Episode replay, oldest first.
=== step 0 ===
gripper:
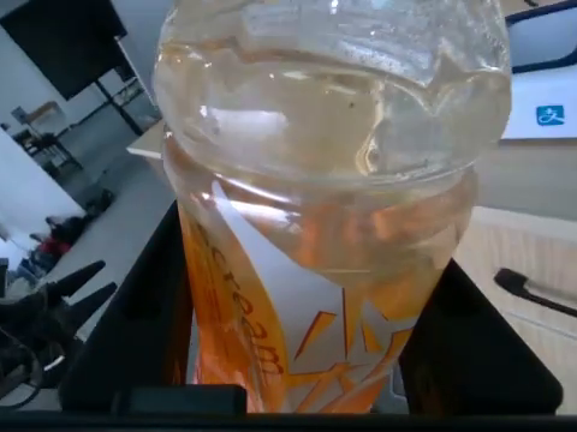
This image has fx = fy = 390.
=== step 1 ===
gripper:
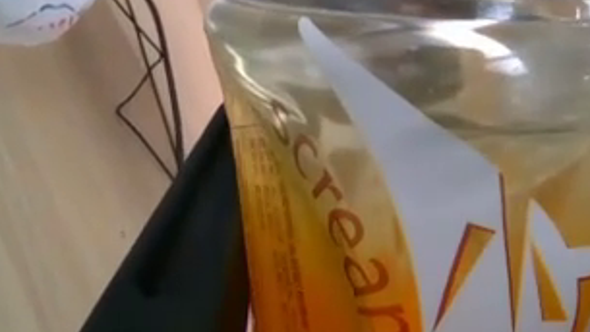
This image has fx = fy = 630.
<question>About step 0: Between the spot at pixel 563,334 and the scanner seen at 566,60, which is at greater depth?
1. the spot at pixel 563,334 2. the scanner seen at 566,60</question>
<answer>1</answer>
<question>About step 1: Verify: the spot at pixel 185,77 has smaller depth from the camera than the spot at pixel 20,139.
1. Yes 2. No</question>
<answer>2</answer>
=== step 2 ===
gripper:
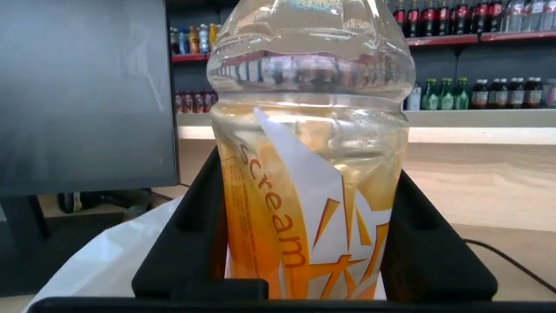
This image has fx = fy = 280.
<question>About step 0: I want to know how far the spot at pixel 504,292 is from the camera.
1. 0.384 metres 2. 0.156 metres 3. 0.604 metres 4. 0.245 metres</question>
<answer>1</answer>
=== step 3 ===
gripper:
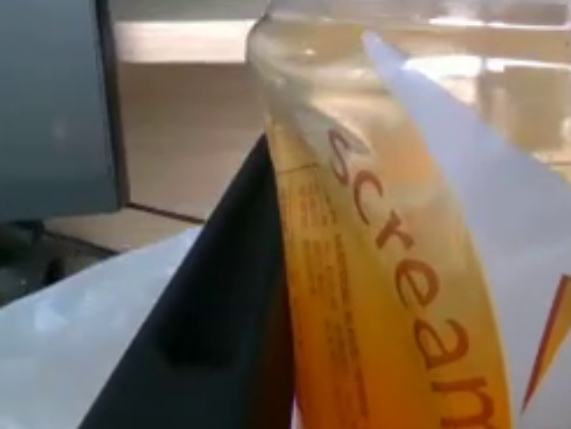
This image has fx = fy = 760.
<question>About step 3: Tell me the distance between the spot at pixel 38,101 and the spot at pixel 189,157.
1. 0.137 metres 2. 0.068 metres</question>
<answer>1</answer>
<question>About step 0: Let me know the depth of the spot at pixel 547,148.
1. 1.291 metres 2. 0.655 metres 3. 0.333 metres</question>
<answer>3</answer>
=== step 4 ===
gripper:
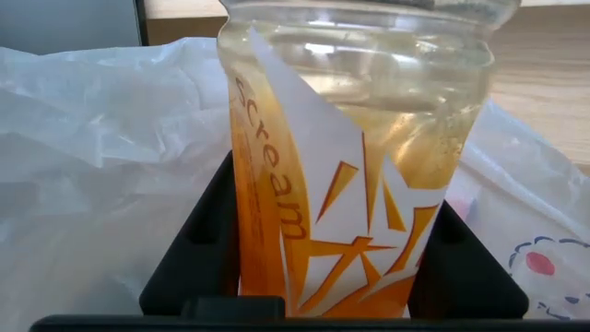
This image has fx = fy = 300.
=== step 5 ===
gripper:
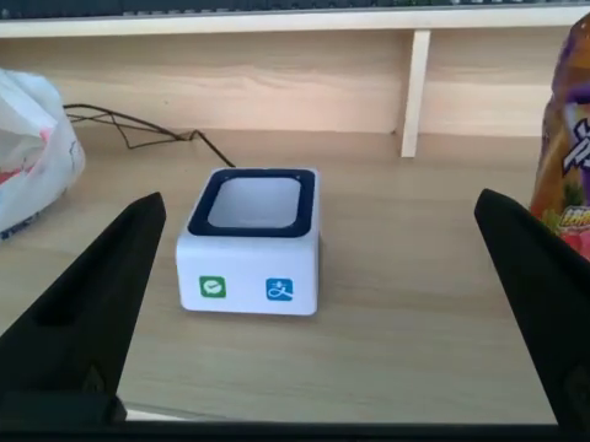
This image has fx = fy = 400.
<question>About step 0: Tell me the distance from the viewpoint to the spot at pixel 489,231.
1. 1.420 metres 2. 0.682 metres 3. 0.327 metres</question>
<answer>3</answer>
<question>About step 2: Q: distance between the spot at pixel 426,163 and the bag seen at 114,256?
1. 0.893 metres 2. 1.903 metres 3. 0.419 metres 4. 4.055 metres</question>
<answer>3</answer>
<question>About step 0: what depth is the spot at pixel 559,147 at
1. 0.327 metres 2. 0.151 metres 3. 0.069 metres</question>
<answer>1</answer>
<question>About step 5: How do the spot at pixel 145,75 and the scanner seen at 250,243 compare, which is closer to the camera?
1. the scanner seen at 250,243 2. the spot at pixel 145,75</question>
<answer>1</answer>
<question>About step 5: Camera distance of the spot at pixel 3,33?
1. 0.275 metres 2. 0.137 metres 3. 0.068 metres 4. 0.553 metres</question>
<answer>4</answer>
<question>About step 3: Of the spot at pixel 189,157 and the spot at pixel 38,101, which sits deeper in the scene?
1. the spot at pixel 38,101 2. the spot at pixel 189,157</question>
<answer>2</answer>
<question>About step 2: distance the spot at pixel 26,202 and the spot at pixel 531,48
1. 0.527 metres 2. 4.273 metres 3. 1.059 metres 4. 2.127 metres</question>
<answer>4</answer>
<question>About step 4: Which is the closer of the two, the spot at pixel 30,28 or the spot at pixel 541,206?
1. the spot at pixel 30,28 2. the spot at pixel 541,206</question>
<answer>2</answer>
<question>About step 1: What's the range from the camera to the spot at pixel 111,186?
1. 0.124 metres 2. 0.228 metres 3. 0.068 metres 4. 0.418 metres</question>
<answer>4</answer>
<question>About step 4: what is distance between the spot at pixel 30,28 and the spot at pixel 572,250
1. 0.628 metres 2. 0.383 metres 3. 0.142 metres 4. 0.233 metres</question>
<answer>2</answer>
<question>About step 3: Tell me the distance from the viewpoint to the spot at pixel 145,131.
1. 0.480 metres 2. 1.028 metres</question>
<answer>1</answer>
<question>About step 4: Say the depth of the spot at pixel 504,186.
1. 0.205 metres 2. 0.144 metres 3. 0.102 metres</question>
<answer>2</answer>
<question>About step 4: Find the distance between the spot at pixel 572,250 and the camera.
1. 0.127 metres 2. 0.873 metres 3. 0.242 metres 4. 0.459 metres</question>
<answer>1</answer>
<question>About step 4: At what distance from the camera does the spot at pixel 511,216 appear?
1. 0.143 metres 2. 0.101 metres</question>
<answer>1</answer>
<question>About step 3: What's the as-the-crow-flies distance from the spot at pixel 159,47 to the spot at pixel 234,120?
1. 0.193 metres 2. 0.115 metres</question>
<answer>2</answer>
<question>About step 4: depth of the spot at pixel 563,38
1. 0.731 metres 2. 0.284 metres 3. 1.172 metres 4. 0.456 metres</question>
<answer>2</answer>
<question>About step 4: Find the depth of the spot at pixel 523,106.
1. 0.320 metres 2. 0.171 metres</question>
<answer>1</answer>
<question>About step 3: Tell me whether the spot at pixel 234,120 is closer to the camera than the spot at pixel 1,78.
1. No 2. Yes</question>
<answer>1</answer>
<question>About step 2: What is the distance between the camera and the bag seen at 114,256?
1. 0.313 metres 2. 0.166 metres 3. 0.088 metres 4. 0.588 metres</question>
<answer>2</answer>
